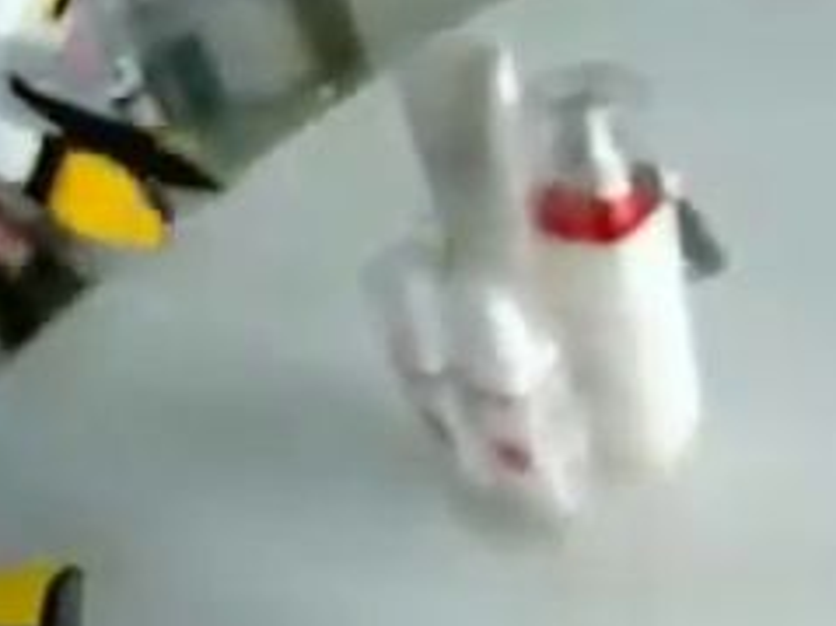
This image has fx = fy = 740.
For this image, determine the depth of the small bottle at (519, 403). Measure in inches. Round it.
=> 10 inches
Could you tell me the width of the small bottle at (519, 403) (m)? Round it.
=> 0.04 meters
